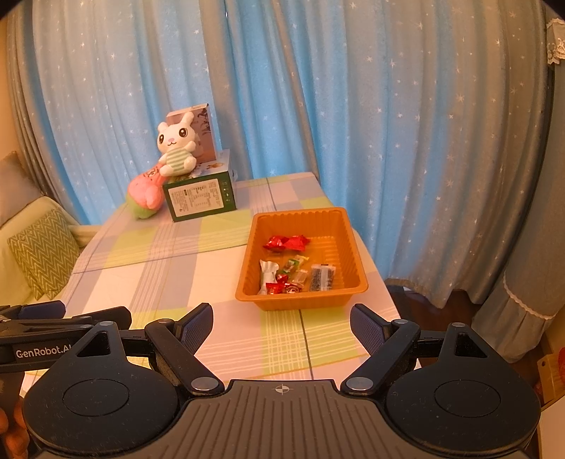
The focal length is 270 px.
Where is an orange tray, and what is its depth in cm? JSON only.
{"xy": [326, 227], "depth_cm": 61.8}
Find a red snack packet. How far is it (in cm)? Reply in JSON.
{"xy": [275, 244], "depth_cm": 57.6}
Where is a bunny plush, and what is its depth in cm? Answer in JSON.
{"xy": [175, 141], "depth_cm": 67.5}
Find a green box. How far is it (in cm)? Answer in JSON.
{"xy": [204, 191], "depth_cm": 73.1}
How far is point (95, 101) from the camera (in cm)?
89.3
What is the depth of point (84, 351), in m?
0.06
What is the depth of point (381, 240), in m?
1.18
